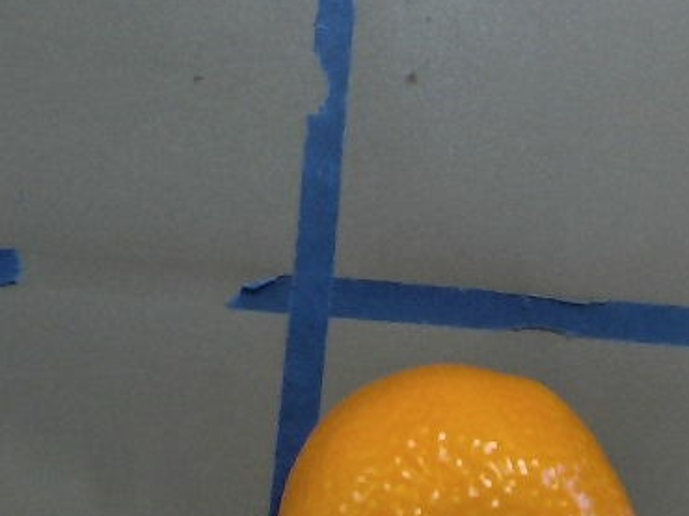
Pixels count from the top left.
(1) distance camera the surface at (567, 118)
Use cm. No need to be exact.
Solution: About 22 centimeters.
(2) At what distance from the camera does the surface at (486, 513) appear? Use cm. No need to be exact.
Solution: About 16 centimeters.
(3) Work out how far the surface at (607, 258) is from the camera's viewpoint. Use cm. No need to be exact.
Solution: About 22 centimeters.
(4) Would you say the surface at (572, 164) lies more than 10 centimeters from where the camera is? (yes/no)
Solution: Yes.
